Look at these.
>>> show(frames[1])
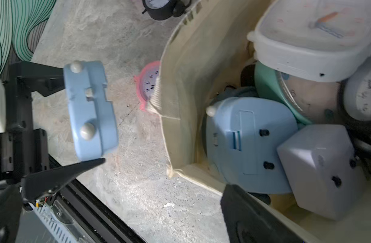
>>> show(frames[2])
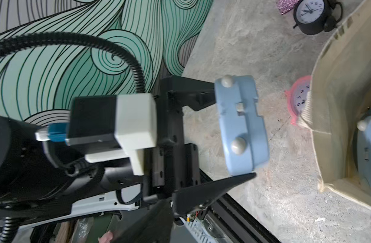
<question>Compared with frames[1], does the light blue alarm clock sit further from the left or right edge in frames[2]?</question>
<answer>Left.</answer>
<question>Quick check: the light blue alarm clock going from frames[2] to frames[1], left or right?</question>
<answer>Left.</answer>
